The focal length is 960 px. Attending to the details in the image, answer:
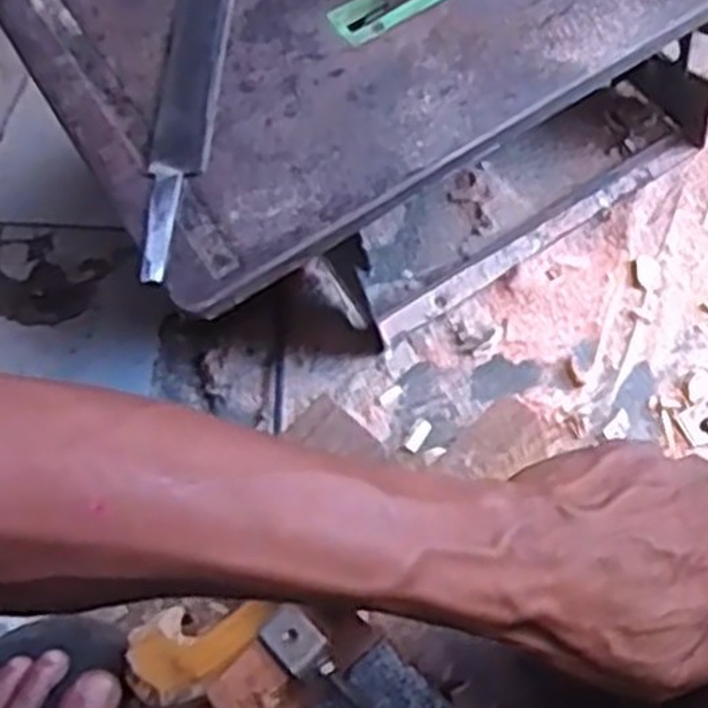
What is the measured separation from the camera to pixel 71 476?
32.4 cm

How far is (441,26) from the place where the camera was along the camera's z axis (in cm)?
53.4

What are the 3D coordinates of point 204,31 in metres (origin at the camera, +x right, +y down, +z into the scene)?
(-0.082, -0.183, 0.556)

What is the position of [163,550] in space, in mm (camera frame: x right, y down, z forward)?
(-61, 64, 332)

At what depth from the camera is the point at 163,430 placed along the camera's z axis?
34.1cm

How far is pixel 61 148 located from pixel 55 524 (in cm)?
60.7

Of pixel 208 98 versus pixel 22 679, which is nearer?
pixel 208 98

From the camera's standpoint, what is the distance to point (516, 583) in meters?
0.357

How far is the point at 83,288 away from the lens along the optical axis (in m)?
0.793

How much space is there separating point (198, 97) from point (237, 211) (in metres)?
0.079

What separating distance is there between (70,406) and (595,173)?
1.749 ft

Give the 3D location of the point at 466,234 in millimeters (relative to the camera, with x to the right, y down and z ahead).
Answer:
(91, -96, 756)

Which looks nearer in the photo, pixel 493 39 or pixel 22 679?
pixel 493 39

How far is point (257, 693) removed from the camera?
55.4 cm

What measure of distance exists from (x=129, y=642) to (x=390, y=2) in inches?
16.73

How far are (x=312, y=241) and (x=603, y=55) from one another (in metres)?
0.189

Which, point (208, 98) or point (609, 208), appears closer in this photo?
point (208, 98)

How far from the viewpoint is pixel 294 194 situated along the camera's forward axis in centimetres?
50.1

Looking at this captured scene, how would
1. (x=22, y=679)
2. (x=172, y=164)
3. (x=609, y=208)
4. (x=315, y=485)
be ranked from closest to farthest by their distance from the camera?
1. (x=315, y=485)
2. (x=172, y=164)
3. (x=22, y=679)
4. (x=609, y=208)

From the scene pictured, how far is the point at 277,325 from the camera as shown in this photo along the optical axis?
0.750 m

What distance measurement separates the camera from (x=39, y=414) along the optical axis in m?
0.329

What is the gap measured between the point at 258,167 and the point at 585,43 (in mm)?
190

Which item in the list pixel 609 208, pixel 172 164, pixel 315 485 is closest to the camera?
pixel 315 485
